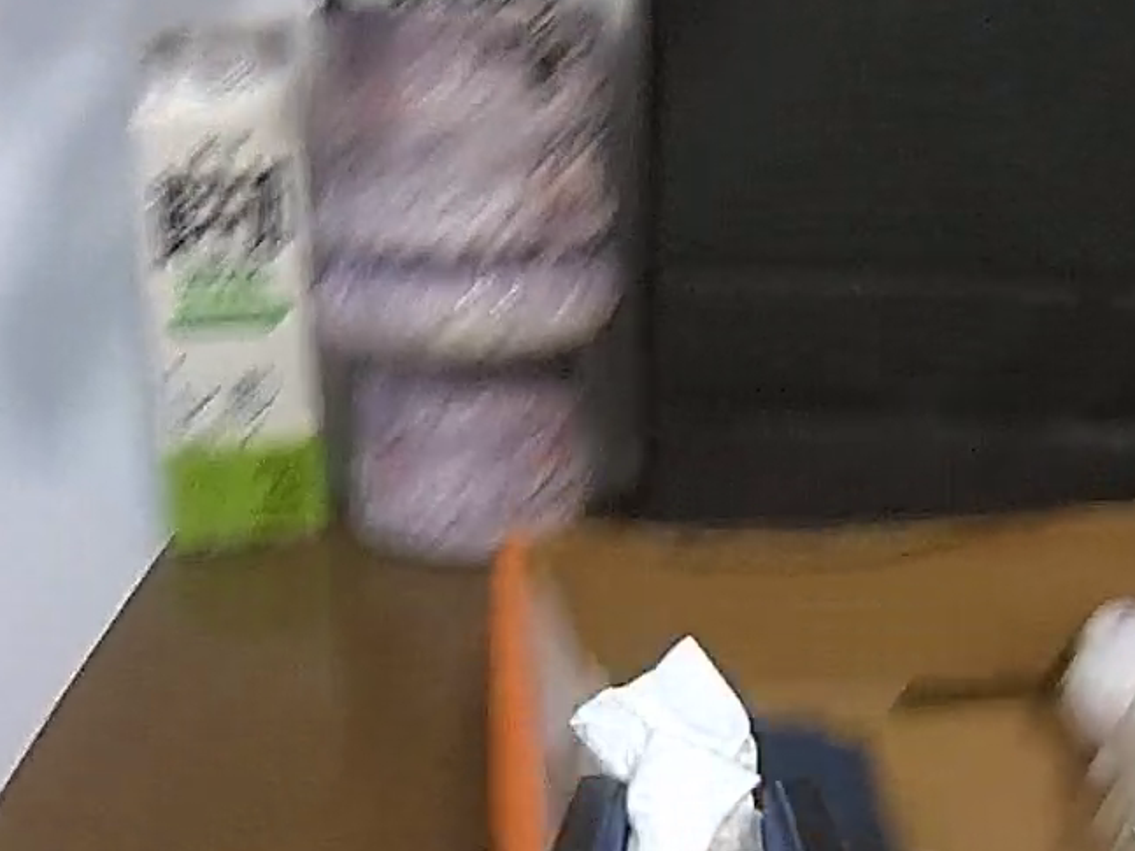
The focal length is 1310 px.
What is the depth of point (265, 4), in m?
0.593
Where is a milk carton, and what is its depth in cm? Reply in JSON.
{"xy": [220, 118], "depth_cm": 51.7}
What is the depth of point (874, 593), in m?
0.445
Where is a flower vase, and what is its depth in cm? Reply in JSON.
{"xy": [463, 188], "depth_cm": 50.7}
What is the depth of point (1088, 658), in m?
0.418
